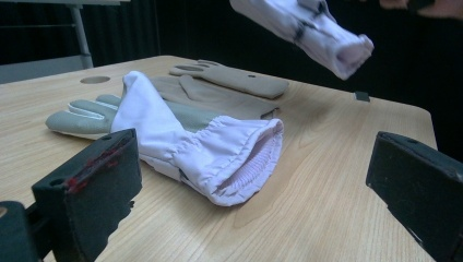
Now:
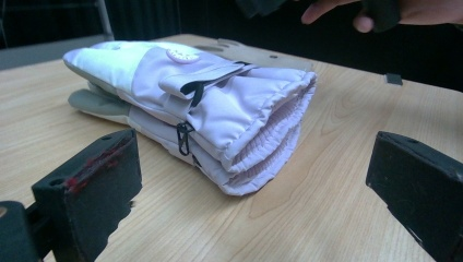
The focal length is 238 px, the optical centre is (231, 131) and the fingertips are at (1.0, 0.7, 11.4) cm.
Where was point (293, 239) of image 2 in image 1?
[277, 246]
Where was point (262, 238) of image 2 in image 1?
[247, 246]
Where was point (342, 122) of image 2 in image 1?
[318, 136]
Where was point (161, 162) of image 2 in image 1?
[144, 176]
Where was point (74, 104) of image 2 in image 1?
[52, 125]
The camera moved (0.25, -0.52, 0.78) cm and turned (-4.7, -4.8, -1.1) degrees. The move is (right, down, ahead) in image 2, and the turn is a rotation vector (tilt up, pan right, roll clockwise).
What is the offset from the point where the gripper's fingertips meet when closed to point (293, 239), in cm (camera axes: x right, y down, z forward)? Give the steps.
In image 1: (277, 246)
Lens distortion: small
Without the rotation = (277, 246) rotated by (4.7, 4.8, 1.1) degrees = (294, 226)
Disparity in y = 226 − 239 = -13 px
Pixels from centre = 226 − 131 = 95 px
Depth = (focal length × move down − pixels from centre × move ahead) / disparity = (238 × (-0.52) − 95 × 0.78) / (-13) = (-123.76 − 74.1) / (-13) = -197.86 / (-13) = 15.2 cm
Right of the camera = (x − centre x) × depth / focal length = (293 − 231) × 15.2 / 238 = 4.0 cm
Down from the camera = (y − centre y) × depth / focal length = (239 − 131) × 15.2 / 238 = 6.9 cm
From the fingertips = (right, down, depth) − fingertips = (4.0, 6.9, 15.2) − (1.0, 0.7, 11.4) = (3.0, 6.2, 3.8) cm
Between the fingers? no
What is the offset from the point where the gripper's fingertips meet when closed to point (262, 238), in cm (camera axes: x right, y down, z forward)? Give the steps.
In image 1: (247, 246)
Lens distortion: small
Without the rotation = (247, 246) rotated by (4.7, 4.8, 1.1) degrees = (264, 224)
Disparity in y = 224 − 238 = -14 px
Pixels from centre = 224 − 131 = 93 px
Depth = (focal length × move down − pixels from centre × move ahead) / disparity = (238 × (-0.52) − 93 × 0.78) / (-14) = (-123.76 − 72.54) / (-14) = -196.3 / (-14) = 14.0 cm
Right of the camera = (x − centre x) × depth / focal length = (262 − 231) × 14.0 / 238 = 1.8 cm
Down from the camera = (y − centre y) × depth / focal length = (238 − 131) × 14.0 / 238 = 6.3 cm
From the fingertips = (right, down, depth) − fingertips = (1.8, 6.3, 14.0) − (1.0, 0.7, 11.4) = (0.8, 5.6, 2.6) cm
Between the fingers? no
